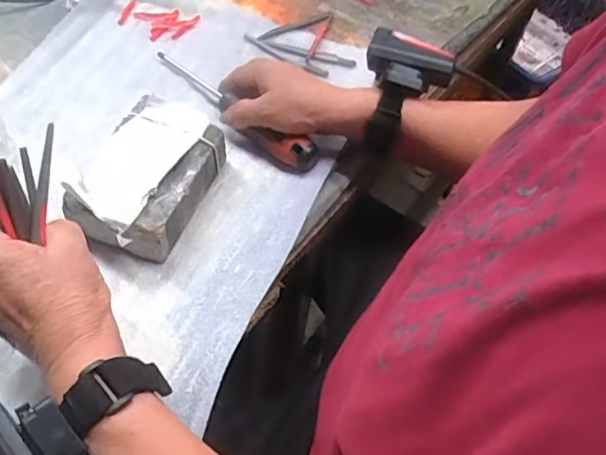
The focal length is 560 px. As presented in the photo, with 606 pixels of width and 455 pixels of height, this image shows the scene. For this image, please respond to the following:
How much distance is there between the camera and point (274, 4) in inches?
25.26

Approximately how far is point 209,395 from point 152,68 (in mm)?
357

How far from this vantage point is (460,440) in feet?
0.60

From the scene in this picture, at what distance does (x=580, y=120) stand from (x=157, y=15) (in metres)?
0.50

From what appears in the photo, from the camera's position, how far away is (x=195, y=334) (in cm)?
37.6

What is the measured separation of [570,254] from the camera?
167 millimetres

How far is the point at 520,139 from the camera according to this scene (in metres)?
0.28

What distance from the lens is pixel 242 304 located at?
39.2cm

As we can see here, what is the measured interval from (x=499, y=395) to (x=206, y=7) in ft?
1.86

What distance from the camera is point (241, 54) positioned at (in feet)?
1.92

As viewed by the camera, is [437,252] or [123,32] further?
[123,32]

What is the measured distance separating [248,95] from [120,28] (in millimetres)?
203

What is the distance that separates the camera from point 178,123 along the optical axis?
469mm

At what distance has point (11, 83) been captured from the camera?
540 mm

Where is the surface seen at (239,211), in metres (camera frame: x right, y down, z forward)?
(-0.052, -0.013, 0.462)

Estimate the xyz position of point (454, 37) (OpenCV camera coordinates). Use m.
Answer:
(0.163, -0.204, 0.603)

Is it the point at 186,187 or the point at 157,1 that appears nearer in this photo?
the point at 186,187

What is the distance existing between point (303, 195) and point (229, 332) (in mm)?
141

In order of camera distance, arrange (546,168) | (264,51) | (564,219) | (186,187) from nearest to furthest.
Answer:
1. (564,219)
2. (546,168)
3. (186,187)
4. (264,51)

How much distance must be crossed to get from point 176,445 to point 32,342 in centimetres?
10.1

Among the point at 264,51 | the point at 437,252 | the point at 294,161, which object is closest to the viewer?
the point at 437,252

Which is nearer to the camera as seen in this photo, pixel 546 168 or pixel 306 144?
pixel 546 168

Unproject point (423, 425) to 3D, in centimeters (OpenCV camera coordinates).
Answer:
(4.3, 7.1, 20.2)
